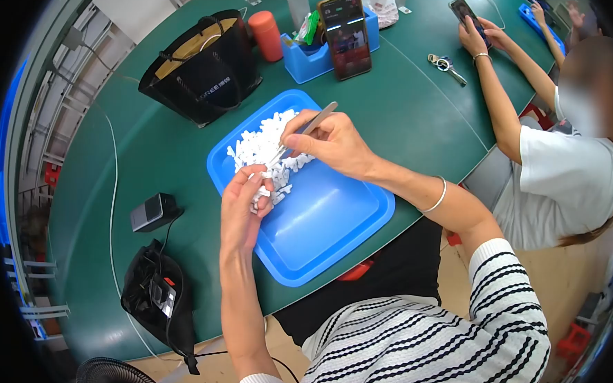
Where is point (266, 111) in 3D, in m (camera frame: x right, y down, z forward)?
(-0.074, -0.142, 0.356)

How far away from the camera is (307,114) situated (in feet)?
0.76

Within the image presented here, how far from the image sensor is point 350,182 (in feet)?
1.12

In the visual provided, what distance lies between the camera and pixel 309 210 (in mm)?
344

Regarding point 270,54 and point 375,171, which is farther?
point 270,54

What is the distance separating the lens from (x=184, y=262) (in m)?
0.35

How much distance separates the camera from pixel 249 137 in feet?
1.20

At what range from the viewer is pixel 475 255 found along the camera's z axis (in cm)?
22.3

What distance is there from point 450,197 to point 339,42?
0.31 meters

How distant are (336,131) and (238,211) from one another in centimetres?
16.4

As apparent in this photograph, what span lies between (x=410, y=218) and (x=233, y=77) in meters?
0.39

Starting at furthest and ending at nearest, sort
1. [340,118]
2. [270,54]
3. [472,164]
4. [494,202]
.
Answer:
[494,202]
[270,54]
[472,164]
[340,118]

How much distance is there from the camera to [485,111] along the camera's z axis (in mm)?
308

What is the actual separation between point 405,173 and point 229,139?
29.8cm

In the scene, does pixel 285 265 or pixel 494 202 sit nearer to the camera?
pixel 285 265

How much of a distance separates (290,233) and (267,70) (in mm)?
340

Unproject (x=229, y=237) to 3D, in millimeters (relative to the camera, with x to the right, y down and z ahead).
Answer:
(-105, 63, 272)

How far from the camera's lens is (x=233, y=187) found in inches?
11.57

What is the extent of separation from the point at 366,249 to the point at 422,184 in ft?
0.44

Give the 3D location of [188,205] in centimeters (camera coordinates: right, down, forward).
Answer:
(-24.8, 3.2, 39.5)

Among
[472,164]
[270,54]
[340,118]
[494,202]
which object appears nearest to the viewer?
[340,118]

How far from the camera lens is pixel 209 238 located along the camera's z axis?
0.40 m

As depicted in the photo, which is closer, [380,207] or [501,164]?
[380,207]
